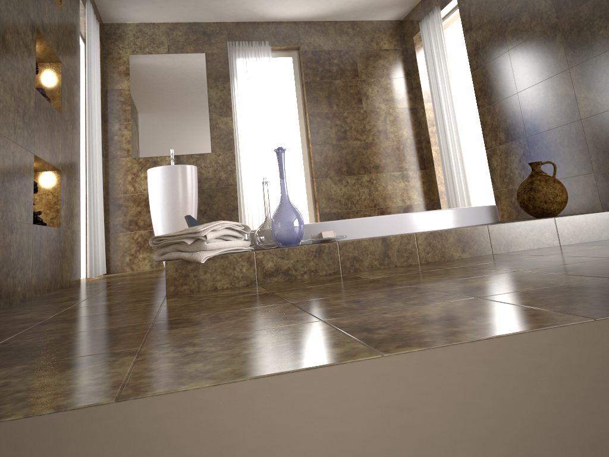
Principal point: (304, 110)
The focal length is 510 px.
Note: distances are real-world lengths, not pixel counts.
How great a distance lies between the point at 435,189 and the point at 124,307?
4338 millimetres

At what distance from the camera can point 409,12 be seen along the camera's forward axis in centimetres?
589

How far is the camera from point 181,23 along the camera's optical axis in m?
5.50

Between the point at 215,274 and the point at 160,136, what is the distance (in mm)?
3432

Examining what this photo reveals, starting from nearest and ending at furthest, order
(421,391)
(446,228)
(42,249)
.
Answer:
(421,391), (446,228), (42,249)

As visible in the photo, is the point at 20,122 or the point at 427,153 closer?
the point at 20,122

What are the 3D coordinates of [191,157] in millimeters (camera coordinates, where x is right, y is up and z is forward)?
(-1134, -474, 5172)

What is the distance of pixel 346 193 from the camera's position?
542cm

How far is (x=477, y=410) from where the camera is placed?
46 centimetres

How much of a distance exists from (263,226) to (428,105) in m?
3.83

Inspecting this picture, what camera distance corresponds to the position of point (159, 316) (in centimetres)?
132

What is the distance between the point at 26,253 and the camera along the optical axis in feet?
8.05

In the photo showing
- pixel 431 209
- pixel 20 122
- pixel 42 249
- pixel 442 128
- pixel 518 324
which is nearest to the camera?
pixel 518 324

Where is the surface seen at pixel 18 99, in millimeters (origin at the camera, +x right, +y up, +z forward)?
(-1364, 53, 2448)

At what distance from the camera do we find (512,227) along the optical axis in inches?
87.5

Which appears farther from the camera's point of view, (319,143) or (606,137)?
(319,143)

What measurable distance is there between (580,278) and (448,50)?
4.77m

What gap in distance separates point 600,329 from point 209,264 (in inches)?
57.9

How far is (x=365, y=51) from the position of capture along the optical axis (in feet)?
19.3

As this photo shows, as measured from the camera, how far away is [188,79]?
536cm

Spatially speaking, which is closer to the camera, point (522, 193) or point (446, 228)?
point (446, 228)

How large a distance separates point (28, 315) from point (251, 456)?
5.30 ft

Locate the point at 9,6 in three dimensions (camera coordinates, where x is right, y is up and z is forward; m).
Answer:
(-1.37, 0.48, 2.39)
